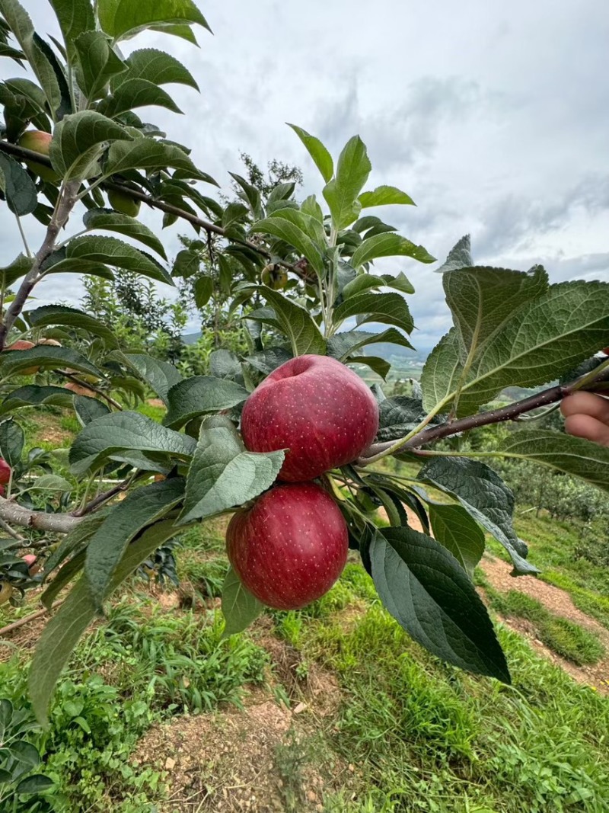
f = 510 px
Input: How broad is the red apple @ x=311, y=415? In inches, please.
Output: 3.1 inches.
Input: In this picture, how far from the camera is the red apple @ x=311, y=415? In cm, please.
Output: 28.9 centimeters.
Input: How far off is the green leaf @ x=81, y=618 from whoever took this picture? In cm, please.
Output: 24.8 centimeters.
